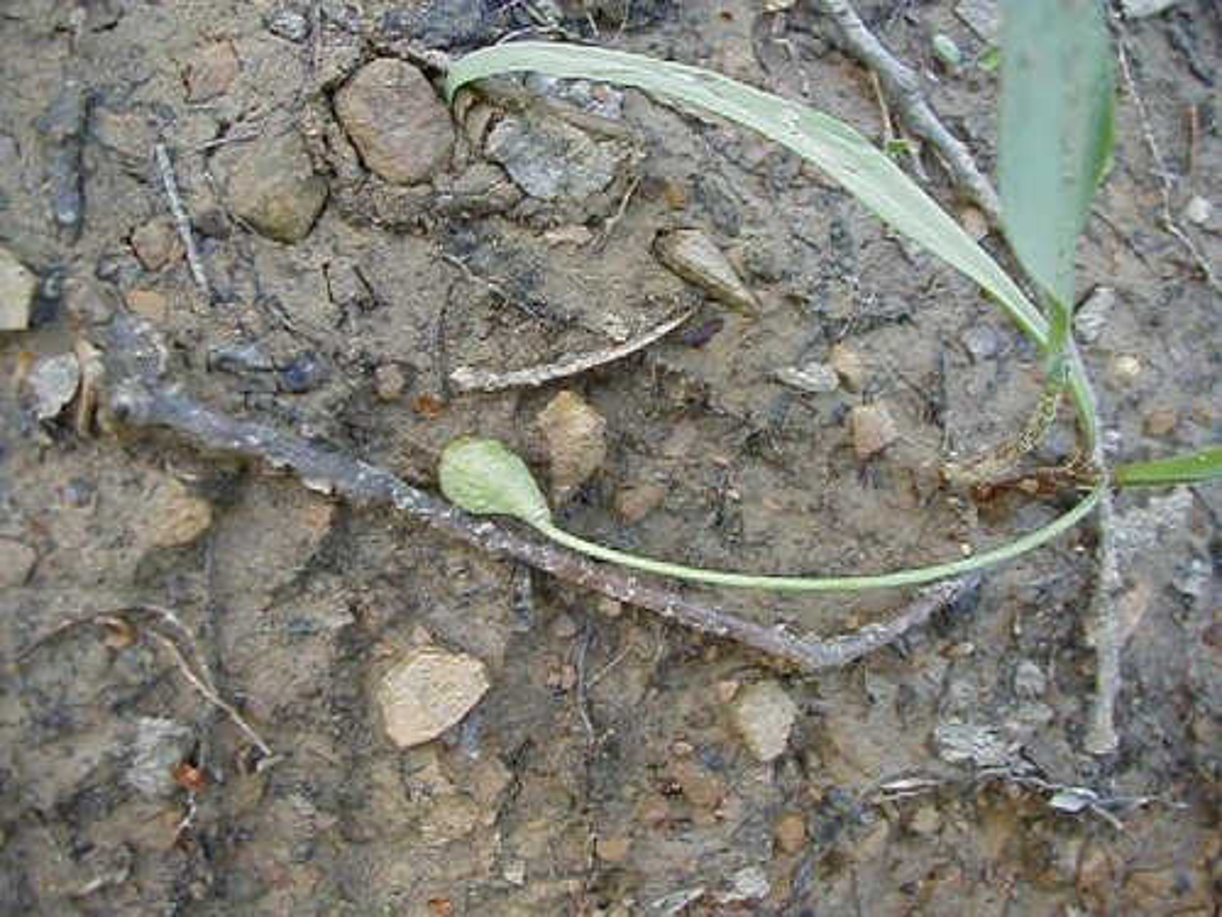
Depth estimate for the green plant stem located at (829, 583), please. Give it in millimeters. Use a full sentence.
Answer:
The estimated depth of the green plant stem located at (829, 583) from the camera is 296 mm.
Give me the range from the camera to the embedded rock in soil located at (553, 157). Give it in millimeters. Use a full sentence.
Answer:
The embedded rock in soil located at (553, 157) appears at a camera distance of 303 mm.
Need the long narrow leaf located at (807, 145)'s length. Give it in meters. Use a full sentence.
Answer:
At its longest, the long narrow leaf located at (807, 145) measures roughly 0.09 m.
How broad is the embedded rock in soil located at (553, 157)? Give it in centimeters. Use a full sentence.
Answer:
The embedded rock in soil located at (553, 157) is approximately 1 cm in width.
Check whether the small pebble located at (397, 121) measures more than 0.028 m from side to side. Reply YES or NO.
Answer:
NO
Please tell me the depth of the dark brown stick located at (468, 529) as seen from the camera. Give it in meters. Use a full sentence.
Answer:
The dark brown stick located at (468, 529) is at a depth of 0.29 m.
